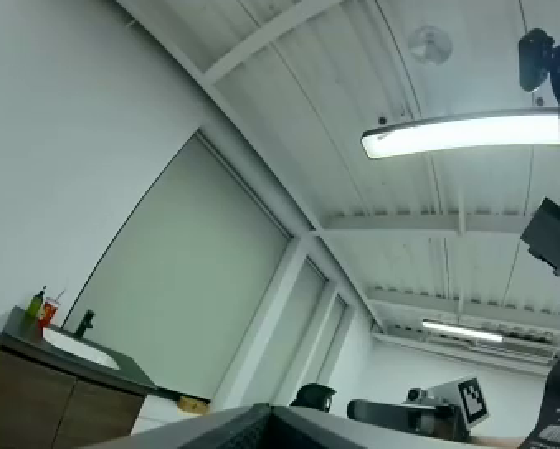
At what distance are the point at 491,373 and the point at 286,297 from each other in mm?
3957

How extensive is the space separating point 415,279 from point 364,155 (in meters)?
2.034

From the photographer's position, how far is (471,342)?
3.355 m

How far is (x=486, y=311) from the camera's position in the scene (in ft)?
8.846

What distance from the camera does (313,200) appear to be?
271.9 centimetres

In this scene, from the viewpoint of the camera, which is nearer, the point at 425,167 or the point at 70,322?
the point at 70,322

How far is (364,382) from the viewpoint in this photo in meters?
3.971

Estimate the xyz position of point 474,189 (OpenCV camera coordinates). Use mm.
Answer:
(1556, -355, 1773)

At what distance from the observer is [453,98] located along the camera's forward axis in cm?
137.7

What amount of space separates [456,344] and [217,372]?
4.129m

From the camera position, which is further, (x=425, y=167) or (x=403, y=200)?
(x=403, y=200)

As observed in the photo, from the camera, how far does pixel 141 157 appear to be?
5.158ft

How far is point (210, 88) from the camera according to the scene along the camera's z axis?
1.826m

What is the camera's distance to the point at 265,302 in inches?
98.30

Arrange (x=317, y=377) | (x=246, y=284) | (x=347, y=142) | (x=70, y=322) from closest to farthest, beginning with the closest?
(x=70, y=322)
(x=347, y=142)
(x=246, y=284)
(x=317, y=377)

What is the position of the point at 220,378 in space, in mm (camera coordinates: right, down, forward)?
(-575, 1466, 2030)

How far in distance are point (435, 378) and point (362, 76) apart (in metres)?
4.631

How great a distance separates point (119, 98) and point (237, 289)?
1.831 metres

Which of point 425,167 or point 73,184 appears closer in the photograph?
point 73,184

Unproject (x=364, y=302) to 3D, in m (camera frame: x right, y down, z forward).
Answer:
(1.514, 1.344, 4.135)

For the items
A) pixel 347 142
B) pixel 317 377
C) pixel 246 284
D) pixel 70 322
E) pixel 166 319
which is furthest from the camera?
pixel 317 377

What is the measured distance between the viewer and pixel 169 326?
1.726m

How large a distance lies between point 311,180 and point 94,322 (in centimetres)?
226.2
